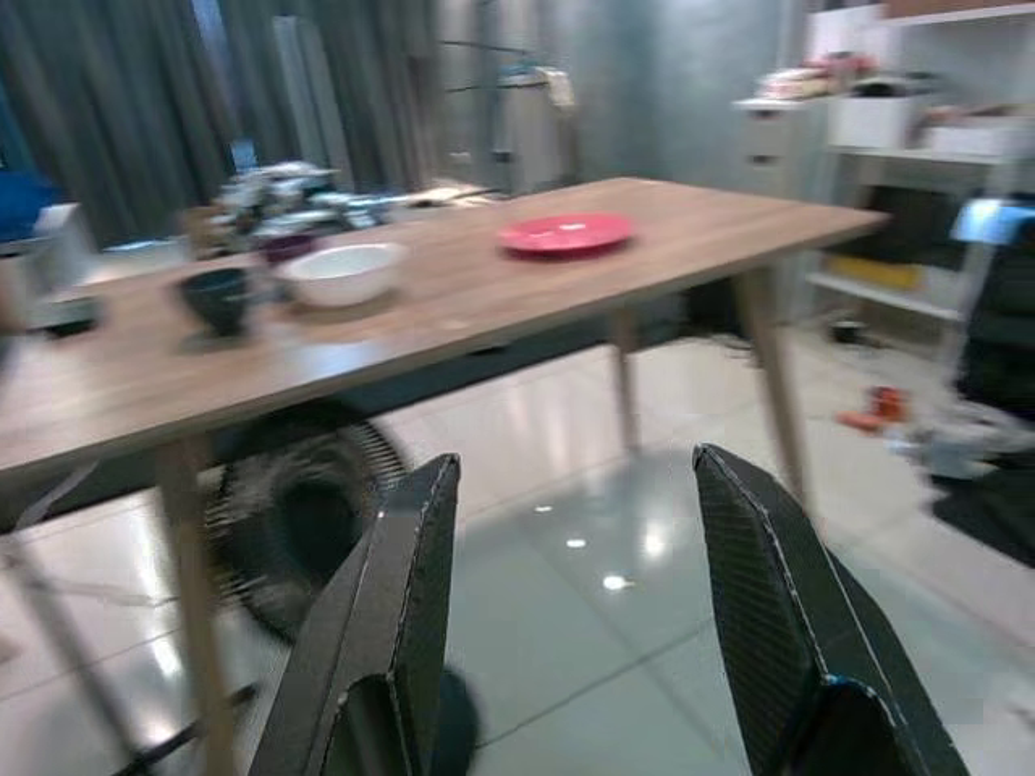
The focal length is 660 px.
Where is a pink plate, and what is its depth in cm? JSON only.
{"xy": [563, 235], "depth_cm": 97.4}
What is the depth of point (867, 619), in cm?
7.0
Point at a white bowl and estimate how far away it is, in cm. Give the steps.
Pixel: (340, 270)
Edges: (283, 283), (399, 270)
Size in the image = sqrt((399 - 283)^2 + (283 - 270)^2) = 117 px
Actual size ≈ 14.3 cm
Depth = focal length * actual size / size in the image = 660 * 14.3 / 117 = 80.7 cm
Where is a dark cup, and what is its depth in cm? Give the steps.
Pixel: (217, 301)
Edges: (214, 270), (214, 338)
Size in the image = 338 - 270 = 68 px
Actual size ≈ 7.9 cm
Depth = focal length * actual size / size in the image = 660 * 7.9 / 68 = 76.7 cm
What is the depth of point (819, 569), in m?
0.075
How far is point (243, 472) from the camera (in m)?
0.793
